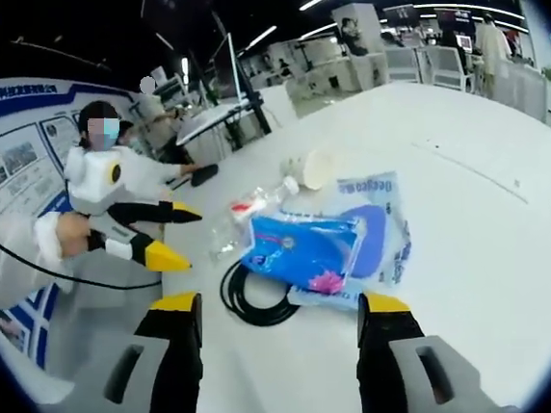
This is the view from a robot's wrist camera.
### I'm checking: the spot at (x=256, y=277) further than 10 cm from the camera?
yes

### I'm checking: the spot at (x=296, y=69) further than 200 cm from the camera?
yes

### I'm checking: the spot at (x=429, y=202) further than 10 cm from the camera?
yes

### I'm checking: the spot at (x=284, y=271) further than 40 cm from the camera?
no

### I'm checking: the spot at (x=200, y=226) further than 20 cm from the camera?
yes

